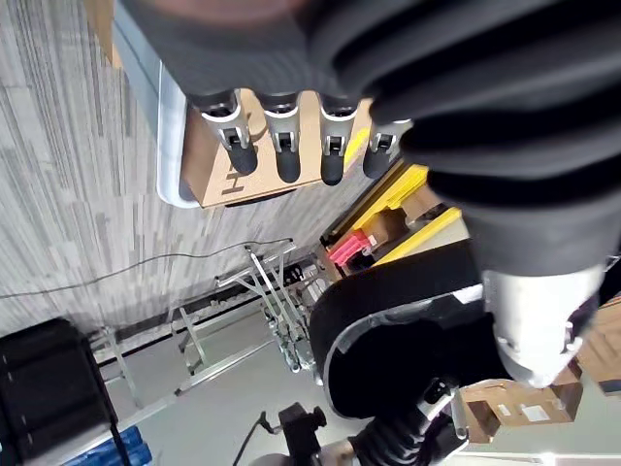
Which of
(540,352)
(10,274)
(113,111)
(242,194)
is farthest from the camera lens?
(10,274)

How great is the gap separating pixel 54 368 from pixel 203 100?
82.34 inches

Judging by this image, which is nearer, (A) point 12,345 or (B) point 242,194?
(B) point 242,194

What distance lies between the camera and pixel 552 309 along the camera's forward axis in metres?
0.13

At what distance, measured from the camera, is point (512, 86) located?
61mm

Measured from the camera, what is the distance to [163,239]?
1.51 meters

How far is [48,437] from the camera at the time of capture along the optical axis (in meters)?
1.46

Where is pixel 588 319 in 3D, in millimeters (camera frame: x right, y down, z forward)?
(151, 39, 170)

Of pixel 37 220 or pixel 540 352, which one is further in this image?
pixel 37 220

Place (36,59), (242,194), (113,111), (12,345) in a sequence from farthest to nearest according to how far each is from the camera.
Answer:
(12,345) > (113,111) > (36,59) > (242,194)

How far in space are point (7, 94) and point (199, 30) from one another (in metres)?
0.92

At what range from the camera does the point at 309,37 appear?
0.208 ft

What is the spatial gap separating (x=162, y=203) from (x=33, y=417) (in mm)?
1272

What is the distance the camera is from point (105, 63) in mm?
701

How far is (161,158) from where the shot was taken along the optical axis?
39.3cm

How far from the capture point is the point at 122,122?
0.85 m

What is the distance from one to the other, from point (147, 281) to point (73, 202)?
93.8 centimetres

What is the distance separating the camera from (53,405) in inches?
59.38

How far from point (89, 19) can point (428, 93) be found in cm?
81.0

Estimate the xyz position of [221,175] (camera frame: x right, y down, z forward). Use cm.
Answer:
(-12.4, -9.8, 39.0)

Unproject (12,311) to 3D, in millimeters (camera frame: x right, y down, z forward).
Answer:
(-1420, 279, 1398)

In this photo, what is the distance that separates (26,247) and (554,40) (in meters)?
1.50

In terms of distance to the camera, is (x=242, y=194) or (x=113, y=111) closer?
(x=242, y=194)
